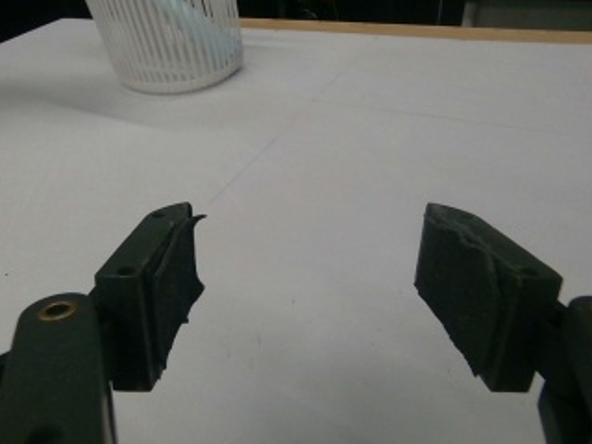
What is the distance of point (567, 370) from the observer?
0.223ft

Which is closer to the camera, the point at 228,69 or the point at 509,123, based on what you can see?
the point at 509,123

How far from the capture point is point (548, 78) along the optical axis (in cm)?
30.1

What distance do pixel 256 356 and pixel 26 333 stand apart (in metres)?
0.106

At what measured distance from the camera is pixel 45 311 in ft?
0.214

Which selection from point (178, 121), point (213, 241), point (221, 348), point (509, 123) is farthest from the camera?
point (178, 121)

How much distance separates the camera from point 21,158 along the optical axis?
29.0 cm

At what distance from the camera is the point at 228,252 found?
19.9 cm

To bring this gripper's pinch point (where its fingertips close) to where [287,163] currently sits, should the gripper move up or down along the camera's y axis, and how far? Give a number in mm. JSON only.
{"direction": "up", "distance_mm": 43}

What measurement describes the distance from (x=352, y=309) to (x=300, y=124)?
15.8 cm

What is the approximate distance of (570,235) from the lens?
18.9 cm

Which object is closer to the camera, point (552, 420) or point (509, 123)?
point (552, 420)

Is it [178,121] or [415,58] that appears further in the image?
[415,58]

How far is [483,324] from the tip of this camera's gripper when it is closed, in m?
0.049

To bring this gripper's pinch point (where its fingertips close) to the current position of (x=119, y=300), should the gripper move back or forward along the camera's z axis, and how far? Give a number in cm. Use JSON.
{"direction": "back", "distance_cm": 4.5}

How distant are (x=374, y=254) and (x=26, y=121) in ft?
1.067

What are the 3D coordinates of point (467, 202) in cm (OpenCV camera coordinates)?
(8.8, -1.0, 21.1)

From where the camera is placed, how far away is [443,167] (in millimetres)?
235

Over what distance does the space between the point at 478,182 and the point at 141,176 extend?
0.201m

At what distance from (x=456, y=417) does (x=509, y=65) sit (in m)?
0.289

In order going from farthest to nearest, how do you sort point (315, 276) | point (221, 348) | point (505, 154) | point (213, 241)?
1. point (505, 154)
2. point (213, 241)
3. point (315, 276)
4. point (221, 348)

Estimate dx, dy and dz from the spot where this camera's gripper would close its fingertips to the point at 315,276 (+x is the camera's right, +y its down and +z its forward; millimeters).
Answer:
(6, 18, 71)

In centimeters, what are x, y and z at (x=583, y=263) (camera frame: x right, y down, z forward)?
(12.3, 1.8, 17.8)

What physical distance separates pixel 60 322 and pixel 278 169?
0.636ft

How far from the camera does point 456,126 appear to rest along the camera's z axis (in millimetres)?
265

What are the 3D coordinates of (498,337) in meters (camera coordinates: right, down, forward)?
(0.038, 0.022, 0.078)

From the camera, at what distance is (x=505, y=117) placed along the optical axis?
10.55 inches
